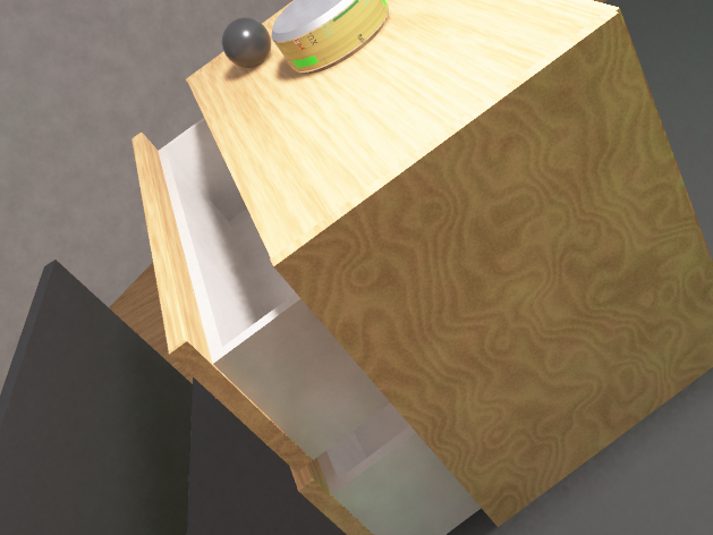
Q: Let me know the depth of the ball @ column 246, row 42.
A: 60.2 cm
Q: Depth reading at the can @ column 327, row 28?
A: 51.6 cm
Q: the depth at the spot at pixel column 568, row 69?
A: 38.2 cm
Q: How far off is the can @ column 327, row 28 from the ball @ column 246, row 42?
A: 11.0 cm
